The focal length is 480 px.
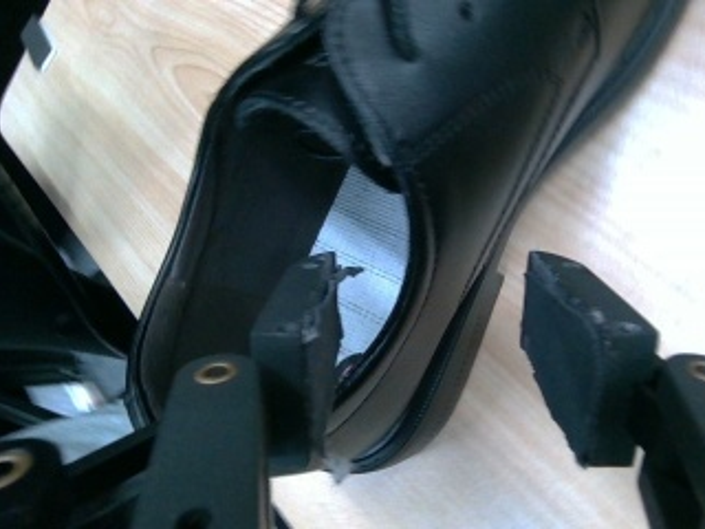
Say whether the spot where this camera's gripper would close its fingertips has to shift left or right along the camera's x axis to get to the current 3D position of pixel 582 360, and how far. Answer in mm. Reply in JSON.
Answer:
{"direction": "right", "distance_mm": 19}

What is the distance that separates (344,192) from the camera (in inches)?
8.43

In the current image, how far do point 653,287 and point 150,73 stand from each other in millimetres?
302

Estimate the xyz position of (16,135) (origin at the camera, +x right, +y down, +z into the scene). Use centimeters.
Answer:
(-25.6, -9.9, 38.7)

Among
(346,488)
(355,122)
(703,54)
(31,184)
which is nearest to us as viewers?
(355,122)

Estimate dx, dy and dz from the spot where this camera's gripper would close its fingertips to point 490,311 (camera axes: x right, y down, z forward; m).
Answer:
(0.033, 0.011, 0.063)

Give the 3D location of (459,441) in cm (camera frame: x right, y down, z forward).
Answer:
(4.1, 6.7, 17.8)

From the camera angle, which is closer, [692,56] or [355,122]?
[355,122]

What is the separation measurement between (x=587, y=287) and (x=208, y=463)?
0.218 ft

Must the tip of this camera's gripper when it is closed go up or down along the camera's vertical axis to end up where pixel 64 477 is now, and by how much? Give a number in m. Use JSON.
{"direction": "down", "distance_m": 0.019}

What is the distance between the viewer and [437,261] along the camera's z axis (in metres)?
0.09

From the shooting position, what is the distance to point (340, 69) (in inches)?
2.99

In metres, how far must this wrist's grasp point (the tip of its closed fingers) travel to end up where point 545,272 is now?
0.03

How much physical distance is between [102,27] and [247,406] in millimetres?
370

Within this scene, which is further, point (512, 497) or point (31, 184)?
point (31, 184)

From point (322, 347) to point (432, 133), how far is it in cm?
4.2

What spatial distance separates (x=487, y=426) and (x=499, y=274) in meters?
0.06

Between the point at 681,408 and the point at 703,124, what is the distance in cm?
13.2

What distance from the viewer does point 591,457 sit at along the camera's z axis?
0.246 feet

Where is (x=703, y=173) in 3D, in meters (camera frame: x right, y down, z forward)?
(0.115, -0.030, 0.146)

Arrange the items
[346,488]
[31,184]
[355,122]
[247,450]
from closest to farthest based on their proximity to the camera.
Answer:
[247,450]
[355,122]
[346,488]
[31,184]

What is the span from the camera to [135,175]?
303 mm

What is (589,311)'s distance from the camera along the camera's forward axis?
74 millimetres

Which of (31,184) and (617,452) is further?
(31,184)

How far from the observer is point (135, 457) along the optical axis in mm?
66

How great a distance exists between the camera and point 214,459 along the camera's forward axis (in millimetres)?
54

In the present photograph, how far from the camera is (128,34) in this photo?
0.33 metres
